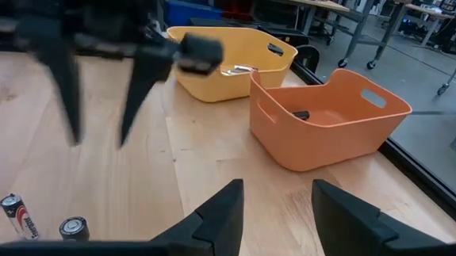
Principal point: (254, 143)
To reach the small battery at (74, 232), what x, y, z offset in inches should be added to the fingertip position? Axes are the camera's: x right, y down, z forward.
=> (-4.8, 1.4, 1.9)
